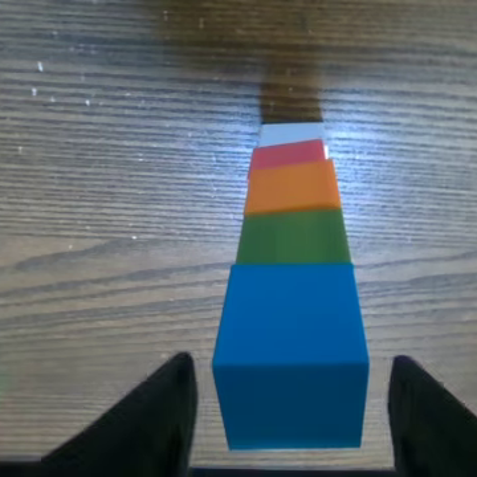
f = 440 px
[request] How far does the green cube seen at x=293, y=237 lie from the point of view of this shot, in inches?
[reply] 4.1 inches
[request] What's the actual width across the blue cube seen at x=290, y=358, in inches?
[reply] 1.1 inches
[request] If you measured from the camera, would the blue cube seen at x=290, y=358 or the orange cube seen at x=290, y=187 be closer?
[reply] The blue cube
